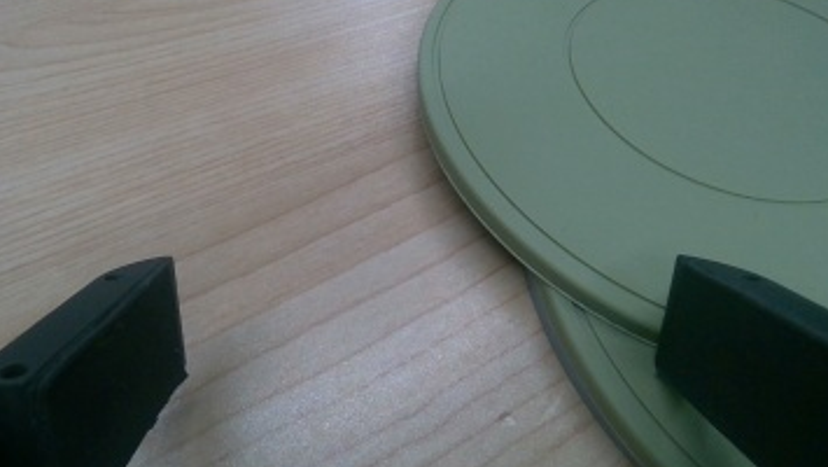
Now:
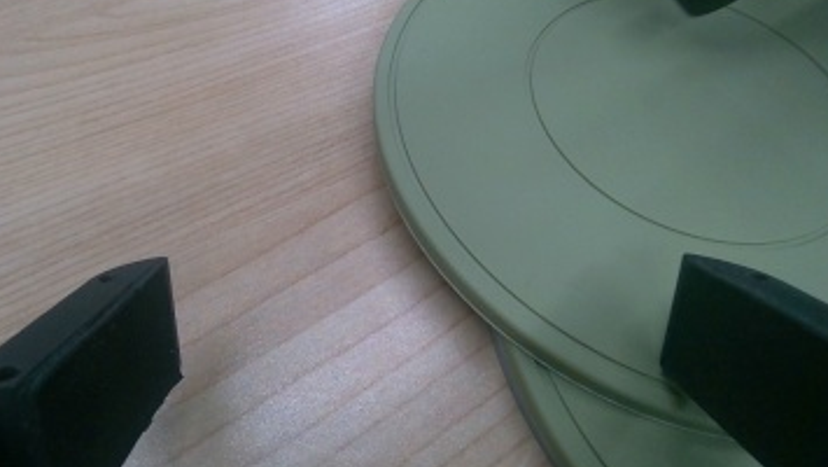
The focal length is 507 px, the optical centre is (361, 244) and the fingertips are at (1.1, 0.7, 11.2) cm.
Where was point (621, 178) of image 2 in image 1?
[662, 139]
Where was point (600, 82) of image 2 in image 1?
[643, 54]
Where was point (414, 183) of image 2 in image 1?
[459, 144]
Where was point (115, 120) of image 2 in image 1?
[180, 81]
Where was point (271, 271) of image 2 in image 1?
[318, 217]
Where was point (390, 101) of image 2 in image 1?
[435, 73]
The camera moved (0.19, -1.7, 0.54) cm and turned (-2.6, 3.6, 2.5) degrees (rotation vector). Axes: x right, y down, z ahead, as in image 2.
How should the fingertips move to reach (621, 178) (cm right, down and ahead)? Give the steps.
Same point in image 1: (662, 139)
Lens distortion: small
Corrected for the turn = (662, 139) rotated by (2.6, -3.6, -2.5) degrees = (618, 107)
Disparity in y = 107 - 178 = -71 px
Pixels from centre = 107 - 244 = -137 px
Depth = (focal length * move down - pixels from centre * move ahead) / disparity = (507 * (-1.7) - (-137) * 0.54) / (-71) = (-861.9 - (-73.98)) / (-71) = -787.92 / (-71) = 11.1 cm
Right of the camera = (x - centre x) * depth / focal length = (621 - 361) * 11.1 / 507 = 5.7 cm
Down from the camera = (y - centre y) * depth / focal length = (178 - 244) * 11.1 / 507 = -1.4 cm
Offset = (right, down, depth) - fingertips = (5.7, -1.4, 11.1) - (1.1, 0.7, 11.2) = (4.6, -2.1, -0.1) cm
Between the fingers? no
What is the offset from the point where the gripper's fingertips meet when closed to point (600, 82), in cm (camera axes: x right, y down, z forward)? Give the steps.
Same point in image 1: (643, 54)
Lens distortion: small
Corrected for the turn = (643, 54) rotated by (2.6, -3.6, -2.5) degrees = (599, 22)
Disparity in y = 22 - 82 = -60 px
Pixels from centre = 22 - 244 = -222 px
Depth = (focal length * move down - pixels from centre * move ahead) / disparity = (507 * (-1.7) - (-222) * 0.54) / (-60) = (-861.9 - (-119.88)) / (-60) = -742.02 / (-60) = 12.4 cm
Right of the camera = (x - centre x) * depth / focal length = (600 - 361) * 12.4 / 507 = 5.8 cm
Down from the camera = (y - centre y) * depth / focal length = (82 - 244) * 12.4 / 507 = -4.0 cm
Offset = (right, down, depth) - fingertips = (5.8, -4.0, 12.4) - (1.1, 0.7, 11.2) = (4.7, -4.7, 1.2) cm
Between the fingers? no
